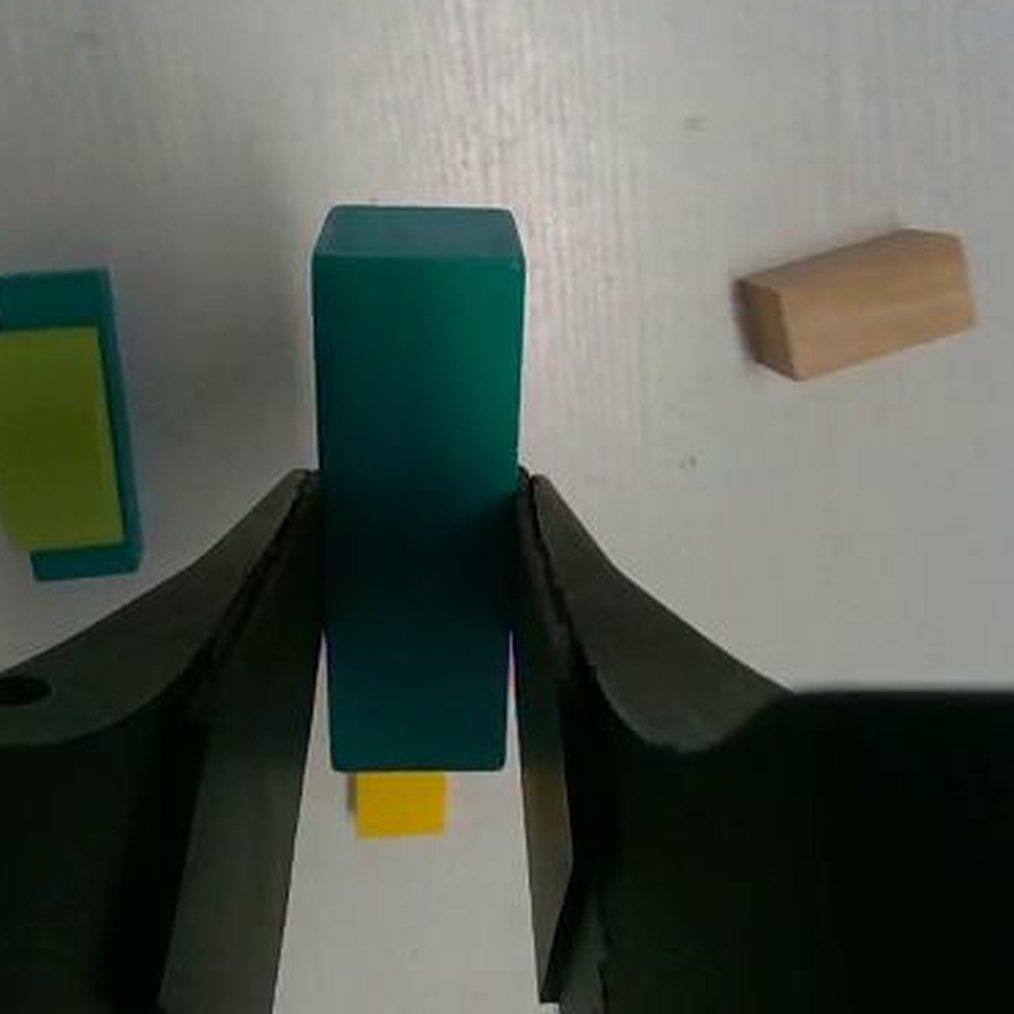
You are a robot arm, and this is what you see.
In the comparison between the yellow block at (x=404, y=805) and the long teal block at (x=415, y=333), the closer to the camera is the long teal block.
End to end, the tan block at (x=854, y=303) spans about 5.7cm.
